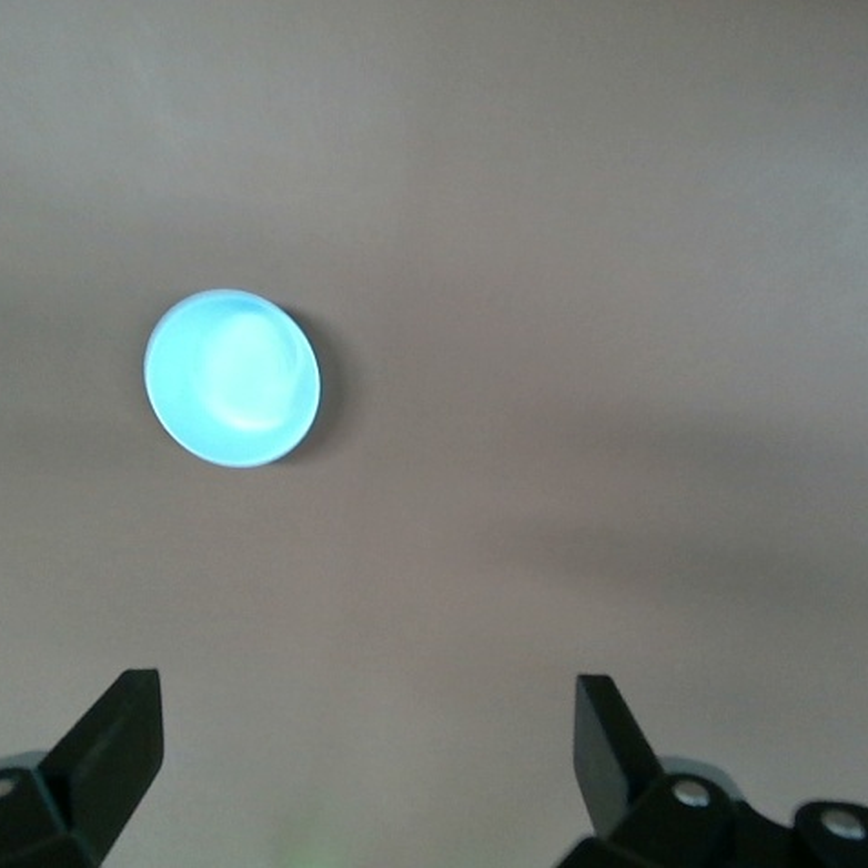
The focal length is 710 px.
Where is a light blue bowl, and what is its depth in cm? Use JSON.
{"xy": [232, 372], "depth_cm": 51.7}
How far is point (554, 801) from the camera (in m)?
0.599
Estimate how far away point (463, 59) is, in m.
0.456
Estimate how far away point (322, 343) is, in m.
0.509
